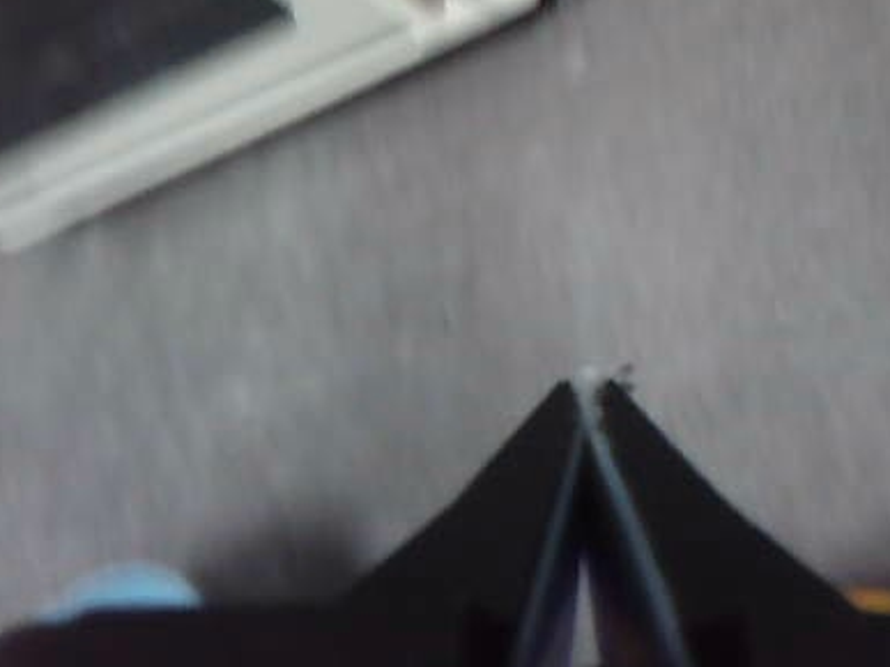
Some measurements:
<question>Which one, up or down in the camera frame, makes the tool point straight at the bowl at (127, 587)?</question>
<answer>Down.</answer>
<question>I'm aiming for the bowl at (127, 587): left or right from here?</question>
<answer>Left.</answer>
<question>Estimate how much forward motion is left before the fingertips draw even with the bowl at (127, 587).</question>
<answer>18.2 cm.</answer>
